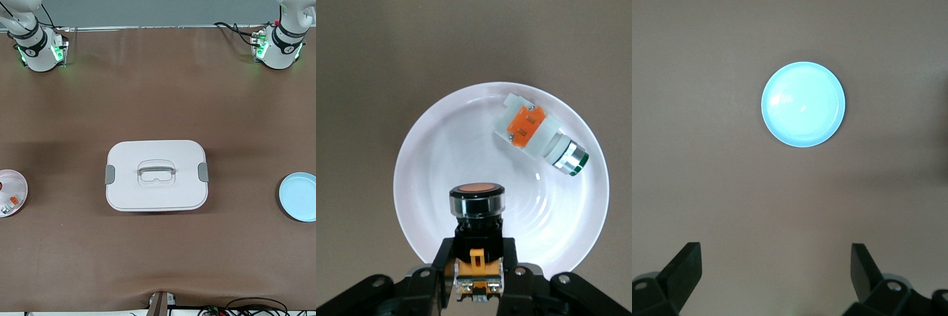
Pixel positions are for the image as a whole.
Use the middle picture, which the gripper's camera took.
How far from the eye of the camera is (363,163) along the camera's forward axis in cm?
25.2

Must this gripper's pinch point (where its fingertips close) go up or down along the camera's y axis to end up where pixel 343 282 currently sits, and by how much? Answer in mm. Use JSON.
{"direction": "down", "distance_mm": 64}

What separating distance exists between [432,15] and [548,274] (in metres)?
0.255

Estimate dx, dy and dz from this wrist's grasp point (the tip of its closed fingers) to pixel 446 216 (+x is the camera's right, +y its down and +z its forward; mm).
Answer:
(-28, -6, 77)

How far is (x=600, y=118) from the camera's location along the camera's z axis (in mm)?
217

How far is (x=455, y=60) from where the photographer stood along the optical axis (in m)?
0.232

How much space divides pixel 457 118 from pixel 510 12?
0.105 metres

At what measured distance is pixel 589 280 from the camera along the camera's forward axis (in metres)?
0.228

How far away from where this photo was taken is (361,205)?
255 mm

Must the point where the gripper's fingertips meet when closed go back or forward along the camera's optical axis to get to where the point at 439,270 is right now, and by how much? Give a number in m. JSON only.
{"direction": "back", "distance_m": 0.040}

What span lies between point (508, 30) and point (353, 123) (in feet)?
0.550

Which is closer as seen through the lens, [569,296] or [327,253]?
[569,296]

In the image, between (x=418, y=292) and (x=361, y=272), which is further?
(x=361, y=272)

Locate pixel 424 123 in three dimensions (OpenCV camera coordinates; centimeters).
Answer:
(-4.2, -3.1, 22.6)

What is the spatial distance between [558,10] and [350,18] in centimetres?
18.9

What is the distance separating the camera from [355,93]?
0.248m

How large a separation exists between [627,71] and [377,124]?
231 mm

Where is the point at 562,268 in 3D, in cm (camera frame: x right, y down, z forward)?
(7.8, 9.7, 21.7)

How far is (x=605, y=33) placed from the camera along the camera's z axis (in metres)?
0.211

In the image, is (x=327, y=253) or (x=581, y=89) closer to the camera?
(x=581, y=89)

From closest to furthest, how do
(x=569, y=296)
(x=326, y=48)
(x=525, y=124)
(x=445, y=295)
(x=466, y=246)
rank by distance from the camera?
(x=569, y=296) → (x=445, y=295) → (x=466, y=246) → (x=525, y=124) → (x=326, y=48)

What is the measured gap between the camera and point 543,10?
0.218 metres

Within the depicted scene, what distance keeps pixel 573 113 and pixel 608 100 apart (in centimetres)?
4.3

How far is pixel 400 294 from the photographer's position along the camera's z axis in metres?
0.110

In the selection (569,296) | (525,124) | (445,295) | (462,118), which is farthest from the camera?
(462,118)

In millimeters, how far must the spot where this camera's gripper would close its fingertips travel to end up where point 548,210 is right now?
91

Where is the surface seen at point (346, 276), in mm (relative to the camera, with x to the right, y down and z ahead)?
(-127, 118, 263)
